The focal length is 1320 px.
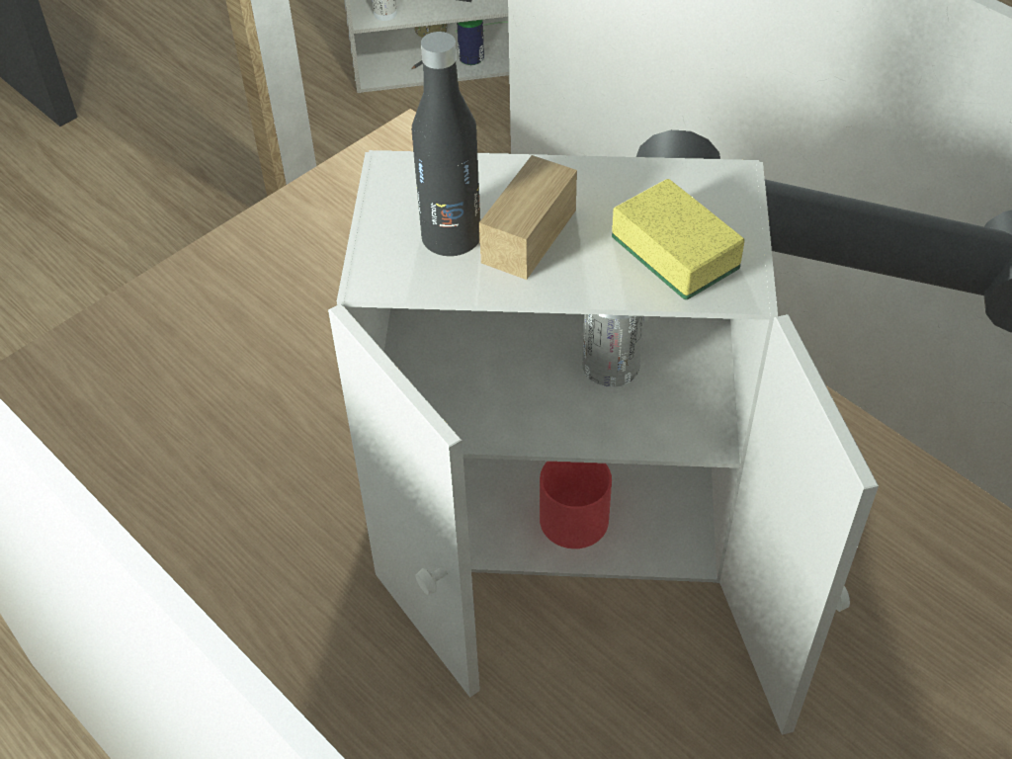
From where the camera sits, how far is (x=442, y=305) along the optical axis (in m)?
1.260

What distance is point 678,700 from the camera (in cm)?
151.7

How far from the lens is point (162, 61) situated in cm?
343.0

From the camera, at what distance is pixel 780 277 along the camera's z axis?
2.140 metres

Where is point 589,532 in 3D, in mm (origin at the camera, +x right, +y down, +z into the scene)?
(102, 187, 1618)

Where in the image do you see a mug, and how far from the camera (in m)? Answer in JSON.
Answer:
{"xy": [574, 492], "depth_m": 1.691}

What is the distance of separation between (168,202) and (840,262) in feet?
6.394

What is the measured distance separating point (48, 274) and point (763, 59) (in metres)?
1.753

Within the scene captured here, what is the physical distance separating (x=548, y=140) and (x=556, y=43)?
0.222 meters

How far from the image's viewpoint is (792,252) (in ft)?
5.112

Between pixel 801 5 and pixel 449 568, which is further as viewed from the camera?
pixel 801 5

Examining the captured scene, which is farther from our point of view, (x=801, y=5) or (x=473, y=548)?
(x=801, y=5)

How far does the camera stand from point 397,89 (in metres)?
3.339

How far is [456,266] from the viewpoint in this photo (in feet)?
4.236

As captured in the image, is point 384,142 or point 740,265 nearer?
point 740,265

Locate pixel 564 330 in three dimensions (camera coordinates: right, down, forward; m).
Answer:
(0.069, -0.058, 1.555)

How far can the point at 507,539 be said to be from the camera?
165.2 cm

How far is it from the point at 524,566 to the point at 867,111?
784mm

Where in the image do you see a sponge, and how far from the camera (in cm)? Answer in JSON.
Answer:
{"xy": [677, 238], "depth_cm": 125.4}
